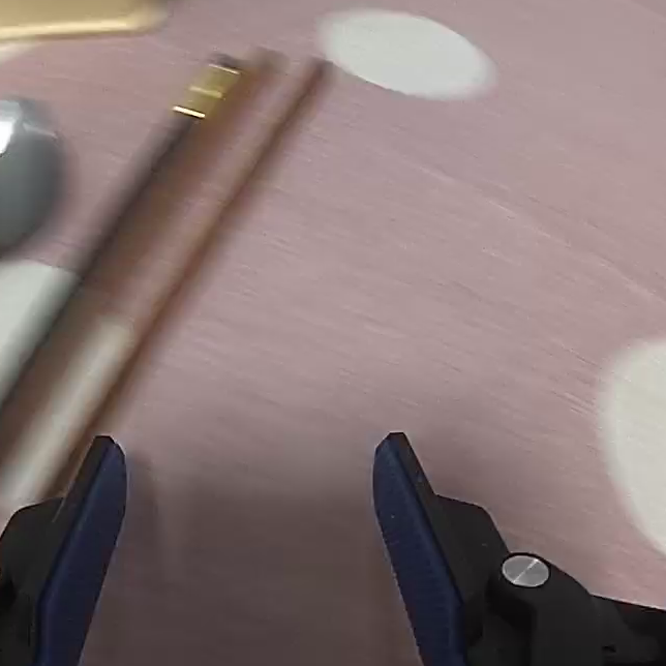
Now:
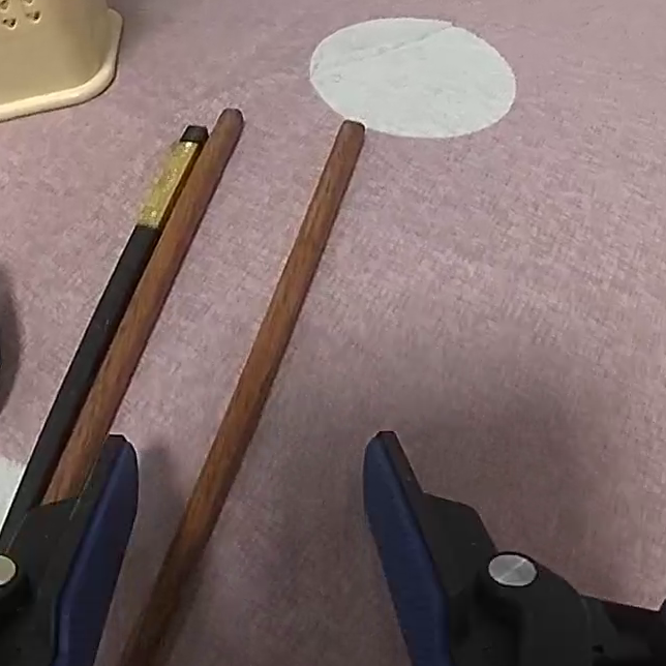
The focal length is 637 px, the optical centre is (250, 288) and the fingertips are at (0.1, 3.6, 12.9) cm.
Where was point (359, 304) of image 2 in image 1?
[355, 190]
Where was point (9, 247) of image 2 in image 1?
[58, 121]
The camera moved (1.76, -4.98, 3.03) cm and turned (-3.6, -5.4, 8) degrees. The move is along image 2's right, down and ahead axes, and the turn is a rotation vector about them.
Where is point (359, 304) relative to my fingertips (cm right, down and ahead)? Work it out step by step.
Match in image 1: (355, 190)
Lens distortion: small
Without the rotation = (355, 190) rotated by (3.6, 5.4, -8) degrees = (401, 128)
Shift in y = 128 - 304 = -176 px
Pixels from centre = 128 - 288 = -160 px
Depth = (focal length * move down - pixels from centre * move ahead) / shift = (637 * (-4.98) - (-160) * 3.03) / (-176) = (-3172.26 - (-484.8)) / (-176) = -2687.46 / (-176) = 15.3 cm
Right of the camera = (x - centre x) * depth / focal length = (359 - 250) * 15.3 / 637 = 2.6 cm
Down from the camera = (y - centre y) * depth / focal length = (304 - 288) * 15.3 / 637 = 0.4 cm
Offset = (right, down, depth) - fingertips = (2.6, 0.4, 15.3) - (0.1, 3.6, 12.9) = (2.5, -3.2, 2.4) cm
Is that point where the fingertips would close? no
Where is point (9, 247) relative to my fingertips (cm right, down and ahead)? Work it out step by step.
Match in image 1: (58, 121)
Lens distortion: large, but it mostly cancels out here
Without the rotation = (58, 121) rotated by (3.6, 5.4, -8) degrees = (95, 107)
Shift in y = 107 - 247 = -140 px
Pixels from centre = 107 - 288 = -181 px
Depth = (focal length * move down - pixels from centre * move ahead) / shift = (637 * (-4.98) - (-181) * 3.03) / (-140) = (-3172.26 - (-548.43)) / (-140) = -2623.83 / (-140) = 18.7 cm
Right of the camera ~ -7.4 cm
Down from the camera ~ -1.3 cm
Offset = (right, down, depth) - fingertips = (-7.4, -1.3, 18.7) - (0.1, 3.6, 12.9) = (-7.5, -4.9, 5.8) cm
Is that point where the fingertips would close? no
